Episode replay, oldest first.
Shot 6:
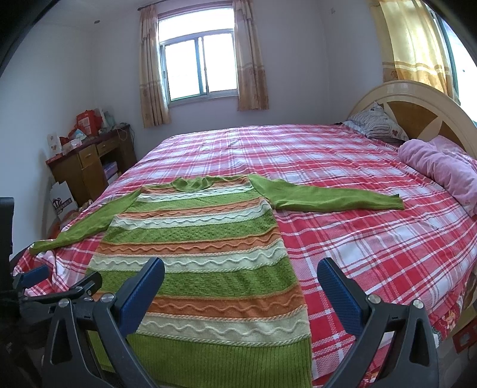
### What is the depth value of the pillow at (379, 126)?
approximately 0.963m

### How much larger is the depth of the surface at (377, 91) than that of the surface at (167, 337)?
approximately 0.908m

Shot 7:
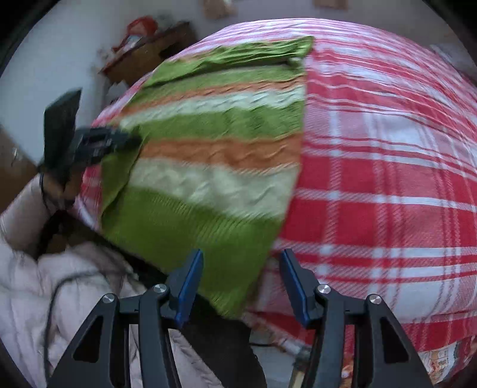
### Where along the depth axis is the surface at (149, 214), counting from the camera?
approximately 0.168m

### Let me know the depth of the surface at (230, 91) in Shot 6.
approximately 2.063m

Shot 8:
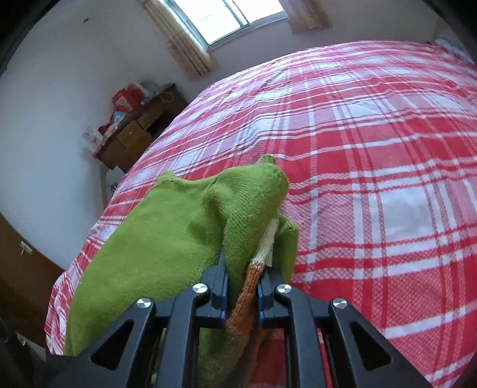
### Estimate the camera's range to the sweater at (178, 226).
approximately 0.168m

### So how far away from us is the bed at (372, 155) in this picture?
approximately 0.134m

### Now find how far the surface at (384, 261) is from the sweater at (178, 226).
approximately 0.172m

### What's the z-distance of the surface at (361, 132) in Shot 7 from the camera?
approximately 0.131m

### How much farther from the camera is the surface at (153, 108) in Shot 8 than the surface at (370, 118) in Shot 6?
0.529m

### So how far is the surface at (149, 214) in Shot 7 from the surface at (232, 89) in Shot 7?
approximately 0.192m

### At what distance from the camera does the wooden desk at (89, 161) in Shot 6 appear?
approximately 1.326m

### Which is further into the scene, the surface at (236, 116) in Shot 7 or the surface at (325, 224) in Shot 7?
the surface at (236, 116) in Shot 7

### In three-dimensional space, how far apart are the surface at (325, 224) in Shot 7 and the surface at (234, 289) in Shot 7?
approximately 0.074m

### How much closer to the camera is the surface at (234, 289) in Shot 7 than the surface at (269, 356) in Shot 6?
0.052m

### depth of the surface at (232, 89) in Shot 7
approximately 0.216m

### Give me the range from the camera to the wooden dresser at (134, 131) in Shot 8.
approximately 1.439m

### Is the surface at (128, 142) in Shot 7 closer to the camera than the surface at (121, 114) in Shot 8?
yes

